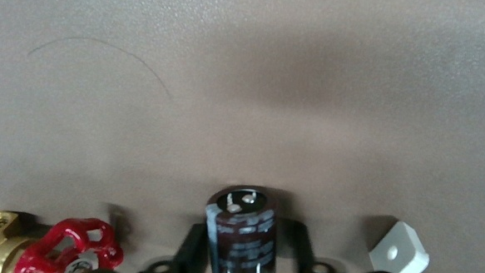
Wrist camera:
Prompt: I want to point straight at the dark brown capacitor. In my camera view, up or down?
Response: Up.

Prompt: What is the fingertip distance to the red handwheel valve? Roughly is fine.
Response: Roughly 3 in.

